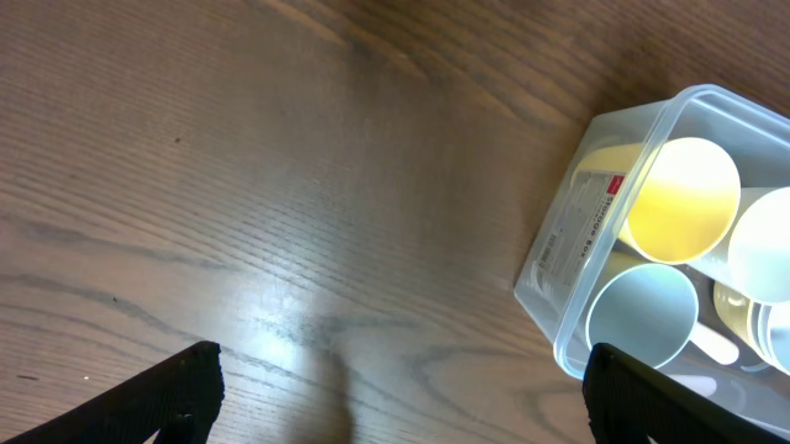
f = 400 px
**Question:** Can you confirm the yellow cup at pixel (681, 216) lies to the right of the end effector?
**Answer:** yes

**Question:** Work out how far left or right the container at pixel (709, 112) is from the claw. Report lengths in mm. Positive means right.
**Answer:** 182

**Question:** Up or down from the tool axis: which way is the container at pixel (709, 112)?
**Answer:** up

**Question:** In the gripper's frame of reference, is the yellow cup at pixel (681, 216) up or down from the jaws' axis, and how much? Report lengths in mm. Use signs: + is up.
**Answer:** -37

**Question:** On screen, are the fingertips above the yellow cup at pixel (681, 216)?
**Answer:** no

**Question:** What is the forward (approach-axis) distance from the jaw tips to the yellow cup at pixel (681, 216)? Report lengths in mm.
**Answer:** 163

